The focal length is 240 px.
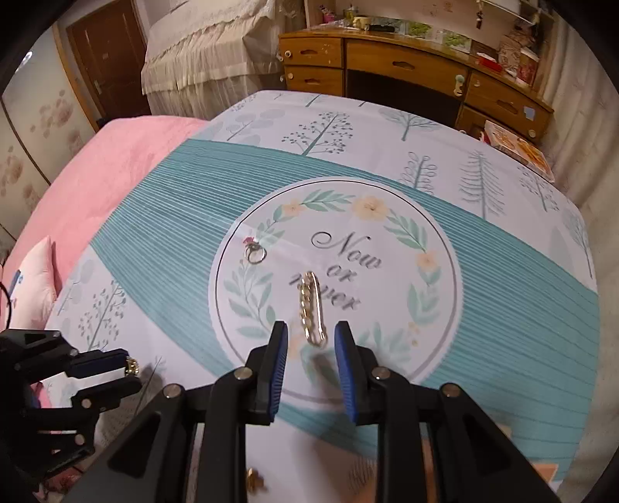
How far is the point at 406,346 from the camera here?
0.479 feet

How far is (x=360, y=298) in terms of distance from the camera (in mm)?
166

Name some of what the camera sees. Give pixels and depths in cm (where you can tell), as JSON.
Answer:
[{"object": "wooden desk", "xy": [406, 74], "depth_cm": 61.9}, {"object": "brooch", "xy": [132, 366], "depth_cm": 13.0}, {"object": "gold pearl pin", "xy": [312, 308], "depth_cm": 16.6}, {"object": "pink-stone ring", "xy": [254, 252]}]

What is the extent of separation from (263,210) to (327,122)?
0.182 metres

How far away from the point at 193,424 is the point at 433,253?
19.5 cm

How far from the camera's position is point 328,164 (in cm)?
23.9

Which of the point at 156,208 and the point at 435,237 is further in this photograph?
the point at 156,208

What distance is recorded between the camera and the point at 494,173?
0.733 feet

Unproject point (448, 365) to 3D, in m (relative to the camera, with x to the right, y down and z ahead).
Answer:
(0.097, 0.069, 0.135)

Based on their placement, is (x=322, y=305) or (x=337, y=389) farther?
(x=322, y=305)

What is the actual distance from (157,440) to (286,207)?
0.201 meters

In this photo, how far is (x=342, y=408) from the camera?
131mm

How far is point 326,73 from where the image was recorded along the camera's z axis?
2.594 feet

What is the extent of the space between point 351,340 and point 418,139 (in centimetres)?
28.2

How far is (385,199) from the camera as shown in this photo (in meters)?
0.209

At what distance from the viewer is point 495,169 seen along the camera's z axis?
22.7cm

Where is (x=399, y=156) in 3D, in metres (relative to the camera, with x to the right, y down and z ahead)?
(0.104, -0.129, 0.240)

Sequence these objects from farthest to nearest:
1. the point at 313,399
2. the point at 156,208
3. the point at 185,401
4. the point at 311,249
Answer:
1. the point at 156,208
2. the point at 311,249
3. the point at 313,399
4. the point at 185,401
